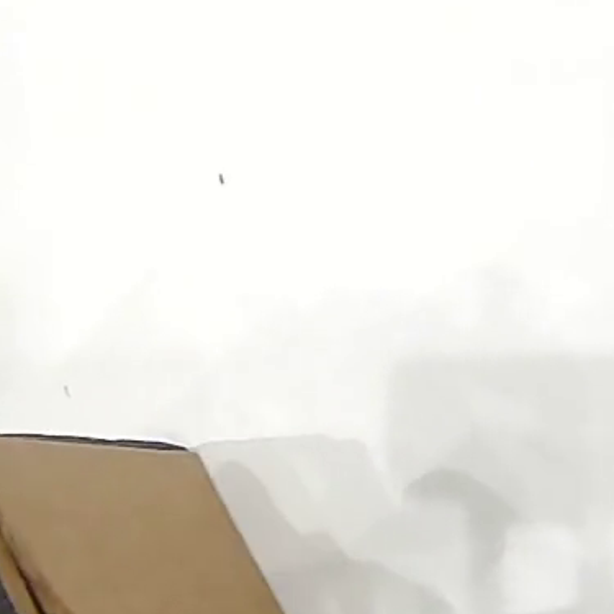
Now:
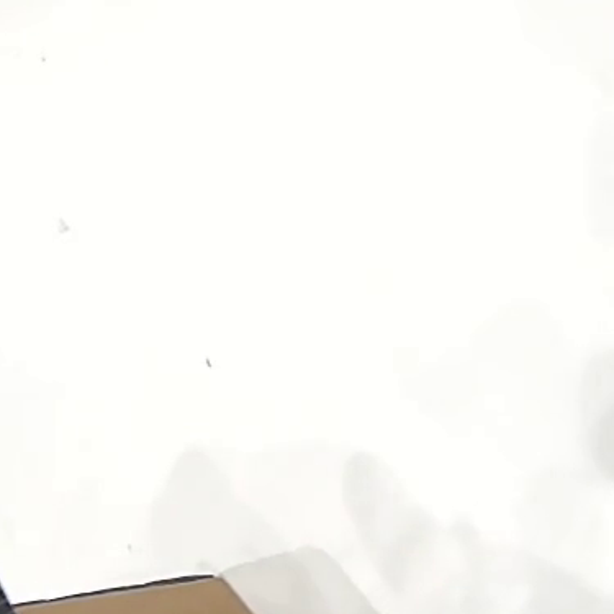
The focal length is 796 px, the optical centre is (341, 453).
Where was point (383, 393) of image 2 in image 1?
[447, 263]
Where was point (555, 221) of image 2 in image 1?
out of view
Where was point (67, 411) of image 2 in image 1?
[4, 216]
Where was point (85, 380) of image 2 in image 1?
[37, 181]
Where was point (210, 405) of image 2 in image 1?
[208, 239]
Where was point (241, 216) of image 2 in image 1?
[294, 16]
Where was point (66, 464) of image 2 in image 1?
out of view
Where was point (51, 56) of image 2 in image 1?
out of view
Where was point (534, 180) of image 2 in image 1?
out of view
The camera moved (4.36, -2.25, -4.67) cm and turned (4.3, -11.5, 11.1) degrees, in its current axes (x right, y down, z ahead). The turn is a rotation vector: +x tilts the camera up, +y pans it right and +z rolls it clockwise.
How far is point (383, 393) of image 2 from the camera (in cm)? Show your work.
Same point in image 1: (447, 263)
Lens distortion: small
With the camera's turn undone = (447, 263) rotated by (-4.3, 11.5, -11.1) degrees = (577, 285)
Shift in x = 577 - 383 = 194 px
Pixels from centre = 577 - 341 = 236 px
Depth = (focal length * move right - pixels from centre * move ahead) / shift = (796 * 4.36 - 236 * (-4.67)) / 194 = (3470.56 - (-1102.12)) / 194 = 4572.68 / 194 = 23.6 cm
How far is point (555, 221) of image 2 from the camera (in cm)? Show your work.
Same point in image 1: out of view, so can't triangulate
Depth by eye: about 21.0 cm
